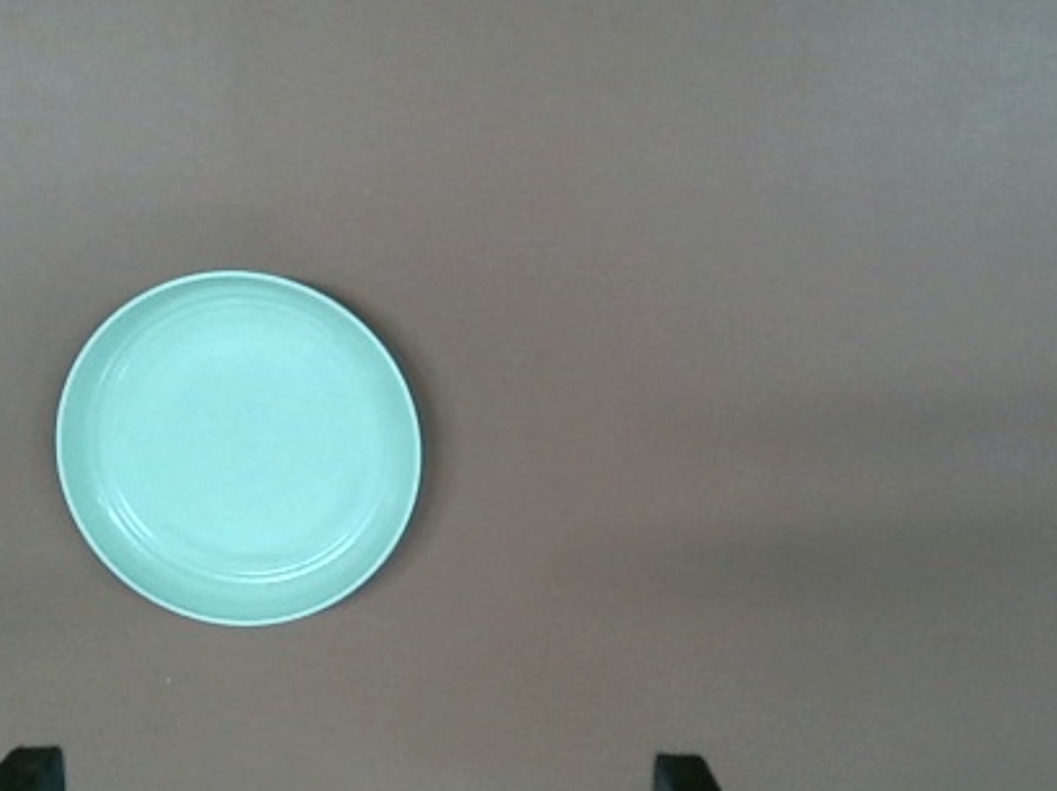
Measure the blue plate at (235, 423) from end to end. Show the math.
Actual span ≈ 19.7 cm
Opposite edges: (58, 448), (418, 448)
Span in the image = 418 - 58 = 360 px
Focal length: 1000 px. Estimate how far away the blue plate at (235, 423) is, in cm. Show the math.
Distance from the camera = focal length · actual span / span in the image = 1000 · 19.7 / 360 = 54.7 cm
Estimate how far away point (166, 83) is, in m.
0.524
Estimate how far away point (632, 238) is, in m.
0.536
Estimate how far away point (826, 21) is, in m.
0.512
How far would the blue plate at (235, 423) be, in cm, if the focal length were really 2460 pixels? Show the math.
Distance from the camera = focal length · actual span / span in the image = 2460 · 19.7 / 360 = 134.6 cm
